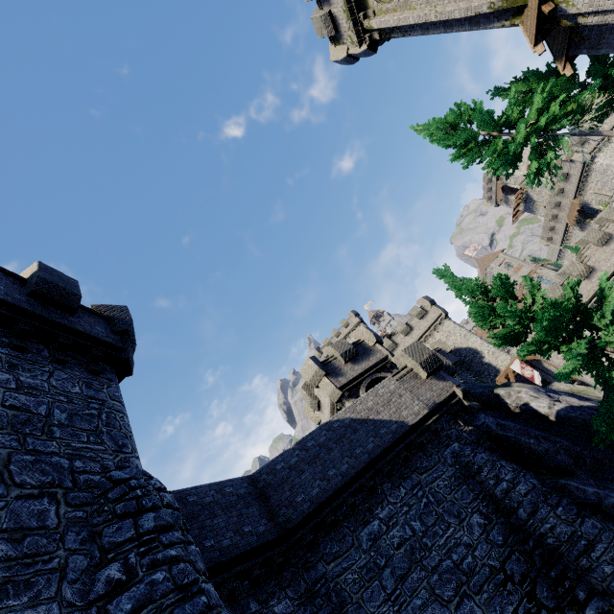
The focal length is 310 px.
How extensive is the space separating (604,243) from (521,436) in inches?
1107

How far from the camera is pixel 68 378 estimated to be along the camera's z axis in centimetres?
844

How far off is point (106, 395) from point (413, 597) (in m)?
11.6

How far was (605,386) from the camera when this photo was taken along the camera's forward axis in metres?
10.7

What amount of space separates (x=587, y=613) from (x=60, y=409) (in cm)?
1604

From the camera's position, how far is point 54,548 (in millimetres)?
5039

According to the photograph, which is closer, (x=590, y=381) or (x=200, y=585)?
(x=200, y=585)

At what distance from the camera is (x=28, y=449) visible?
604 centimetres

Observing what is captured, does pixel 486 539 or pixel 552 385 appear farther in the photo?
pixel 552 385

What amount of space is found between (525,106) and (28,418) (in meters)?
26.6

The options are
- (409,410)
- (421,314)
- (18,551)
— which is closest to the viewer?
(18,551)

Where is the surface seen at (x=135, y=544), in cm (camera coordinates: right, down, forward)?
(-319, 442, 571)

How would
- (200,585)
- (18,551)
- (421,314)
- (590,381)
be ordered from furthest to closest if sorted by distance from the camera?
(421,314), (590,381), (200,585), (18,551)

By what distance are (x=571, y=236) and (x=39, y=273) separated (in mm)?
72630

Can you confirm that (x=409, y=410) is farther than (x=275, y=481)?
Yes

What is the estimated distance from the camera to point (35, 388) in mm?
7363

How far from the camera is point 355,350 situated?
74.5 ft

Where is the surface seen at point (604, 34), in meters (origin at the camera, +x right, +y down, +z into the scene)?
(14.41, -13.20, 14.85)

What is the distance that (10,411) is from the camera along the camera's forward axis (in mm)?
6398

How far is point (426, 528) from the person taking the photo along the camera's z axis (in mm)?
11391

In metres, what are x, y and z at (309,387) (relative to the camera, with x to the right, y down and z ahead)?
(0.18, 6.17, 23.66)

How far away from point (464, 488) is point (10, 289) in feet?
56.3

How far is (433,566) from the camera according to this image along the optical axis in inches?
415
